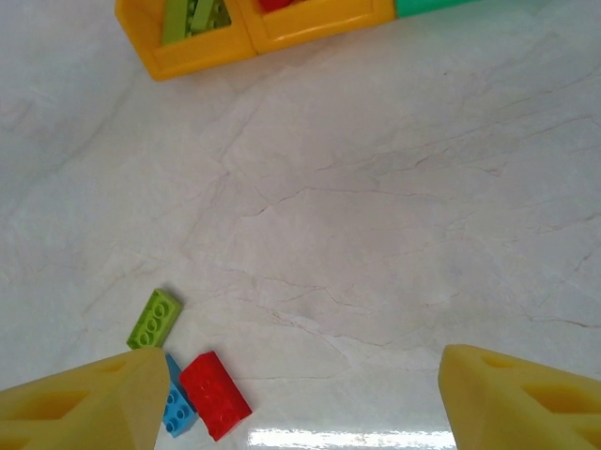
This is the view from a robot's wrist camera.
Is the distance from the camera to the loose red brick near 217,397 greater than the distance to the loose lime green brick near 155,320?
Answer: no
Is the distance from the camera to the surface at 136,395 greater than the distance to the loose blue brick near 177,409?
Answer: no
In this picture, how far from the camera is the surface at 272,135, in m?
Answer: about 0.337m
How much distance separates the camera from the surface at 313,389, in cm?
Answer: about 29.0cm
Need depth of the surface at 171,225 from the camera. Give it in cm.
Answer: about 37.1cm
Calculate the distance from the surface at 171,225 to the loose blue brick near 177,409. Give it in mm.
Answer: about 169mm
